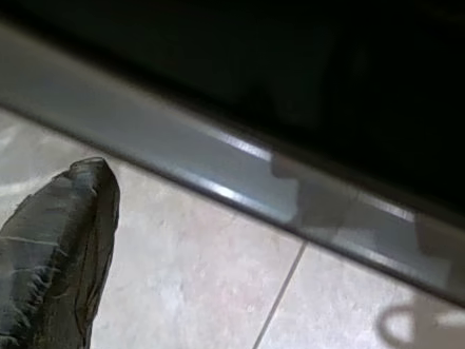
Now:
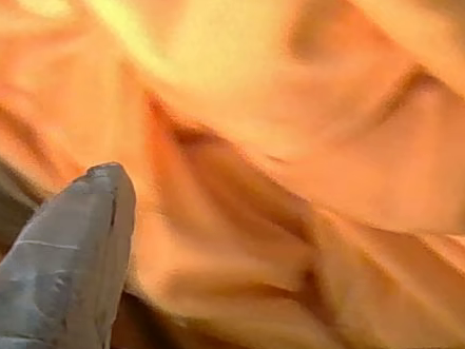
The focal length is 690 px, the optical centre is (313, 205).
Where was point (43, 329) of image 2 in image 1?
on the gripper
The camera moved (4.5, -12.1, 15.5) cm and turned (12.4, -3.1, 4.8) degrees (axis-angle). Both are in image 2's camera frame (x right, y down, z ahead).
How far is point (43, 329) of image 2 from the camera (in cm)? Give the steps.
Same point in image 1: it moves with the camera, so can't triangulate
Depth by eye ≈ 8.2 cm
